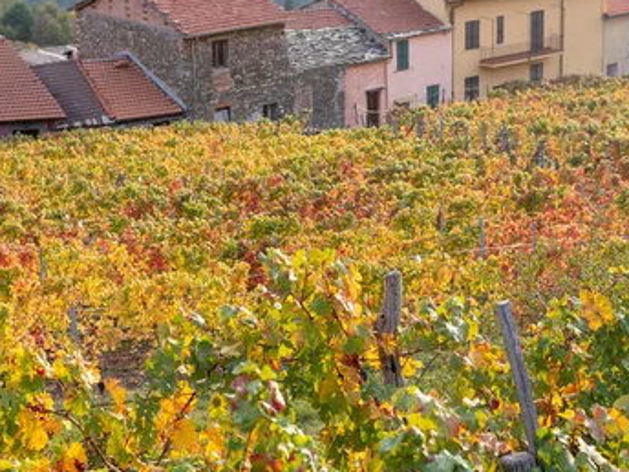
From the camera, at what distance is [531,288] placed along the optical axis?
14.0 m

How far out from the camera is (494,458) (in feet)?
15.9

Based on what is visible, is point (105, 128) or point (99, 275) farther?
point (105, 128)

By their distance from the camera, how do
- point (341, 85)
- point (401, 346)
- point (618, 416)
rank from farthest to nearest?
point (341, 85), point (401, 346), point (618, 416)

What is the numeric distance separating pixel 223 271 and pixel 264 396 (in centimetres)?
927

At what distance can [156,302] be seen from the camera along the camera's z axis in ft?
41.5

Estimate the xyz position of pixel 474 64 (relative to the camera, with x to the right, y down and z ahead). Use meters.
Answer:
(6.04, -6.45, 45.07)

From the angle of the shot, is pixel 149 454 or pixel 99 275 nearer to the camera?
pixel 149 454

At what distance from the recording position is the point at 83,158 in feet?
79.8

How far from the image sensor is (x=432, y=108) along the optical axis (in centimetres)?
3688

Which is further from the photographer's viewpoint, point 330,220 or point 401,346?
point 330,220

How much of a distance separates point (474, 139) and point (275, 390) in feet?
77.8

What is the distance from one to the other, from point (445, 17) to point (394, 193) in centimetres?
2519

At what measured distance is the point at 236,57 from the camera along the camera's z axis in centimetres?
3598

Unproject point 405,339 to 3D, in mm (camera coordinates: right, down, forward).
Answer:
(430, 490, 5651)

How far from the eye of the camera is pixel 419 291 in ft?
43.8

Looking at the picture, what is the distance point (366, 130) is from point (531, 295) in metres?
14.7

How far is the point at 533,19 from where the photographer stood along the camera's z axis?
4698cm

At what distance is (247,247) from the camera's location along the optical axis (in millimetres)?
15850

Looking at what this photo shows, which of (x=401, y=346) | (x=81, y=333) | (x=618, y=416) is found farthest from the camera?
(x=81, y=333)

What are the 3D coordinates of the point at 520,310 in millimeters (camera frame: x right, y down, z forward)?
(2329, 839, 13485)

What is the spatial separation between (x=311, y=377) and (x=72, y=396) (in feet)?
3.64

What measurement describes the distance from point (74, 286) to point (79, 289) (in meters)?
0.12
